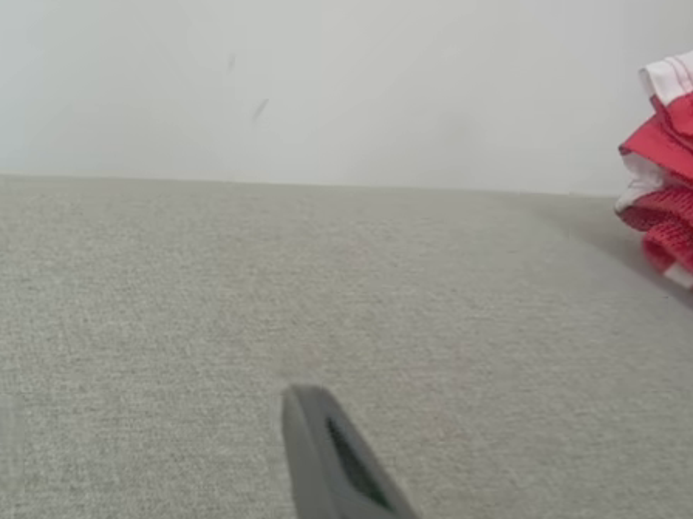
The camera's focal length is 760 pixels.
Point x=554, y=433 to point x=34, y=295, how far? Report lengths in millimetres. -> Around 166 millimetres.
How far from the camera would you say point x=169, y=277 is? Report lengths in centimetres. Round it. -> Looks like 27 centimetres.
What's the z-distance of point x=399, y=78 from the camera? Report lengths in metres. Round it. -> I'd say 0.60 metres.
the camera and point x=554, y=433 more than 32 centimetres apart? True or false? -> false
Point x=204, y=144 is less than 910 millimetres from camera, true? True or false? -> true
